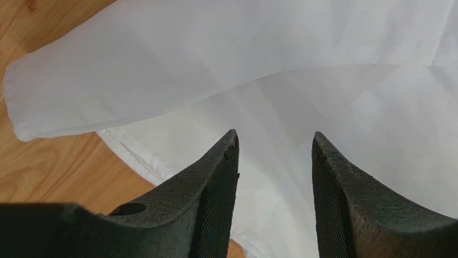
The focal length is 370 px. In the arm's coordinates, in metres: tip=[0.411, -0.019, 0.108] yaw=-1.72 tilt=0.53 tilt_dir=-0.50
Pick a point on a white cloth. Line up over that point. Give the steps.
White cloth: at (403, 25)
Spot straight below the gripper: (245, 67)
Error right in the picture ≈ 0.109 m
Error up in the picture ≈ 0.024 m
Picture right, in the arm's axes = (cos(yaw), sin(yaw)) = (cos(-1.72), sin(-1.72)) = (-0.149, -0.989)
Picture up, in the arm's axes = (-sin(yaw), cos(yaw)) = (0.989, -0.149)
Move = error right × picture right + error up × picture up = 0.109 × (-0.149, -0.989) + 0.024 × (0.989, -0.149) = (0.007, -0.111) m
Target = tip + move = (0.411, -0.019) + (0.007, -0.111) = (0.418, -0.130) m
Distance to move = √(0.007² + (-0.111)²) = 0.111 m
Lined up before moving (within 0.02 m)? 0.111 ≥ 0.02, so no
